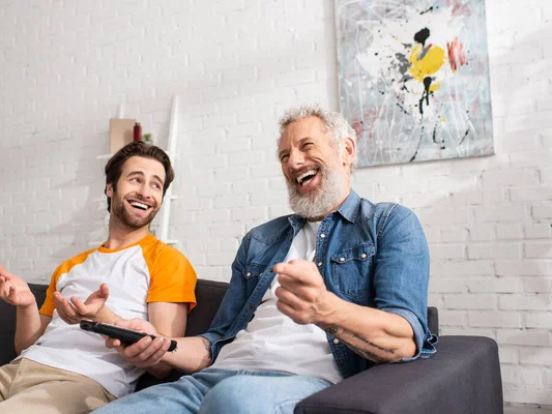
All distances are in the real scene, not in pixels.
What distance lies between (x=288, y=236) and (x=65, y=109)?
2.94 metres

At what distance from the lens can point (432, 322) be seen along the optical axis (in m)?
1.72

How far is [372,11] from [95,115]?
2.06 metres

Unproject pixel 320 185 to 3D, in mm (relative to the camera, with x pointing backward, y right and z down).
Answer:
(-1828, 141, -67)

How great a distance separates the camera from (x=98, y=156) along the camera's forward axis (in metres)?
3.82

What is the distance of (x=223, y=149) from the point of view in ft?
11.7

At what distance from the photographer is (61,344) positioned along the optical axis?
6.10 ft

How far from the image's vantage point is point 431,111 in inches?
117

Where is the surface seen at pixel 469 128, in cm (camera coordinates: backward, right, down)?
(-287, 96, -39)

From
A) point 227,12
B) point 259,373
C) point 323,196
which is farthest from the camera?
point 227,12

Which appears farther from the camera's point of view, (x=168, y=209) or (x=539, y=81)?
(x=168, y=209)

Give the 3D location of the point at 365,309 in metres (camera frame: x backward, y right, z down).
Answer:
(-1.30, 0.20, 0.23)

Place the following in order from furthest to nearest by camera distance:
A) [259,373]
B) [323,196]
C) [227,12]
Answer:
[227,12]
[323,196]
[259,373]

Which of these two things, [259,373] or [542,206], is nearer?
[259,373]

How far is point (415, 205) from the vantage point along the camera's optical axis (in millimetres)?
2994

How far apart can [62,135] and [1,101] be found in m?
0.71

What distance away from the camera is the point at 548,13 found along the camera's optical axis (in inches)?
108

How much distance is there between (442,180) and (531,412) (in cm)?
117

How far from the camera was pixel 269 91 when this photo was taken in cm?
342

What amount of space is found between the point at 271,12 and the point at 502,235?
72.4 inches

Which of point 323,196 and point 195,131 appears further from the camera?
point 195,131

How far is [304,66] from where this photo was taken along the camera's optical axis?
3.32 m

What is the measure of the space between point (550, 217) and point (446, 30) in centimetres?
106
